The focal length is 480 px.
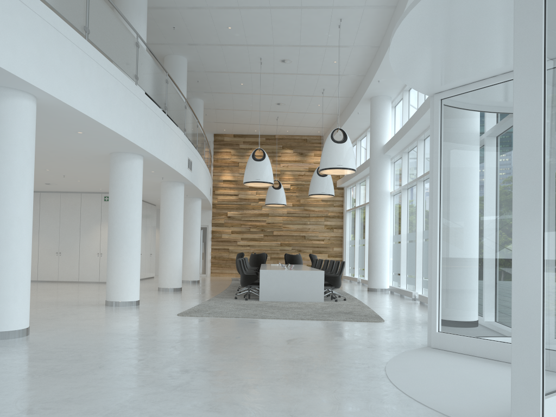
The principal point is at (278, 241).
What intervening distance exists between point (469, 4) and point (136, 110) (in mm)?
6613

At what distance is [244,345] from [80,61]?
465 cm

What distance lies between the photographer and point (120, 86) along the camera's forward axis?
324 inches

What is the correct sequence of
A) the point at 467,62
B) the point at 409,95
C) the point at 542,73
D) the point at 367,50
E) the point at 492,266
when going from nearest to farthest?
the point at 542,73 < the point at 467,62 < the point at 492,266 < the point at 367,50 < the point at 409,95

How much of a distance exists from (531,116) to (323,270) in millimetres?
12095

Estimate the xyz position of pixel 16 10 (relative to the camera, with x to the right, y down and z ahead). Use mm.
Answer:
(-2995, -2656, 5517)

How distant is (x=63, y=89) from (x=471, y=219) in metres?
5.49

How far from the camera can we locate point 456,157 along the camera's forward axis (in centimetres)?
572

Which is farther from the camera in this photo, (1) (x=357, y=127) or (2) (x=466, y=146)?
(1) (x=357, y=127)

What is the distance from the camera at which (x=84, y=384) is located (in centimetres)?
400

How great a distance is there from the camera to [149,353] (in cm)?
527

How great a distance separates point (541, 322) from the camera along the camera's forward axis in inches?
112

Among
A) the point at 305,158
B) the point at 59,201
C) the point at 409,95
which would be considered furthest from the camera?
the point at 305,158

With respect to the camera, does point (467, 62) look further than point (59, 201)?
No

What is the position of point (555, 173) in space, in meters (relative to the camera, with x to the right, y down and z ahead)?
(1.63, -0.40, 2.83)

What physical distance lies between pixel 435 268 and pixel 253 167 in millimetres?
8378

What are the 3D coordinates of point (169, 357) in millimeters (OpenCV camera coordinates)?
(-1147, 1218, 5071)

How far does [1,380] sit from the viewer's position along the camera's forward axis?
405 centimetres

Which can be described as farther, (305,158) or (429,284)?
(305,158)

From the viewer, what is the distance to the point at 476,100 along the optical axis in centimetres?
554

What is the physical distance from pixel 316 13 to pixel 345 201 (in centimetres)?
1181

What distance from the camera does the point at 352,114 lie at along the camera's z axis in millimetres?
17178

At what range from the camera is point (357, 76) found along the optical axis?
15.1m
